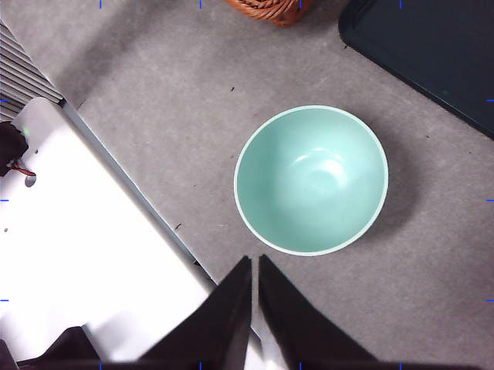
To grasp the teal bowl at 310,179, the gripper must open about 0.118 meters.
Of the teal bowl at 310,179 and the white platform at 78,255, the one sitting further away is the white platform.
